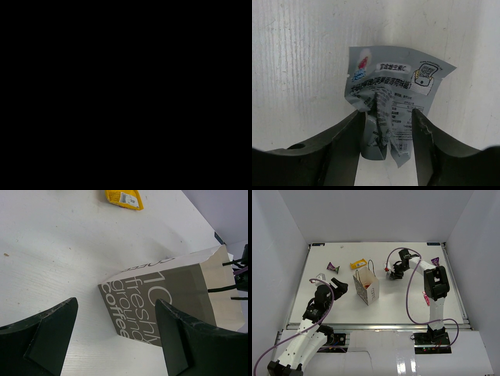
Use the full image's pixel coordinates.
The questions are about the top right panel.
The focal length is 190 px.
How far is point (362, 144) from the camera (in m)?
0.128
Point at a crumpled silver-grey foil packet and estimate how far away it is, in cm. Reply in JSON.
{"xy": [396, 76], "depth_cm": 15.0}
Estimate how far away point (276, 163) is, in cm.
4.4
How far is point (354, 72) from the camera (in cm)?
11.8
